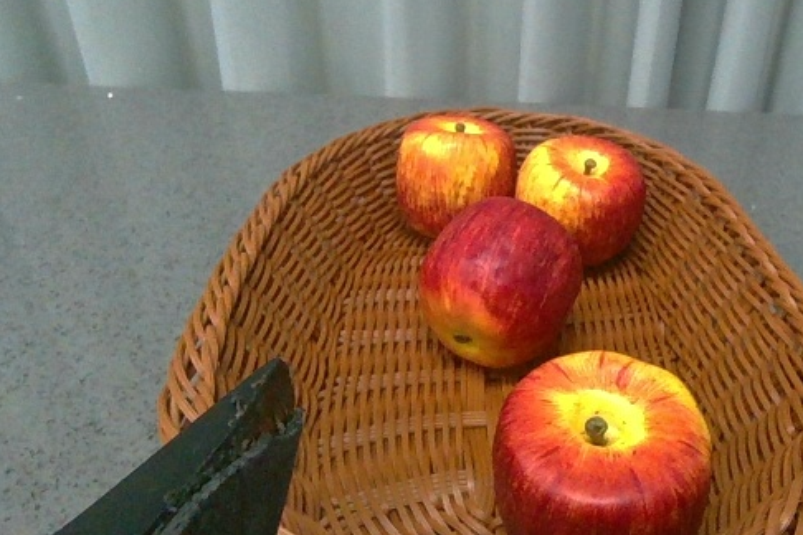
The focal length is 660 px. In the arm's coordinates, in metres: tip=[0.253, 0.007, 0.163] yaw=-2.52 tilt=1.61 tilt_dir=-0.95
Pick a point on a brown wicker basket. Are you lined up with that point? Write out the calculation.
Brown wicker basket: at (390, 522)
Spot straight below the gripper: below the image
Gap right in the image ≈ -0.042 m
Gap up in the image ≈ 0.078 m
Image right, in the arm's axes = (cos(yaw), sin(yaw)) = (cos(-2.52), sin(-2.52)) = (-0.813, -0.582)
Image up, in the arm's axes = (-sin(yaw), cos(yaw)) = (0.582, -0.813)
Move = gap right × image right + gap up × image up = -0.042 × (-0.813, -0.582) + 0.078 × (0.582, -0.813) = (0.080, -0.039) m
New position = tip + move = (0.253, 0.007) + (0.080, -0.039) = (0.333, -0.032) m
Length of the move = √(0.080² + (-0.039)²) = 0.089 m
Lined up (within 0.02 m)? 0.089 ≥ 0.02, so no
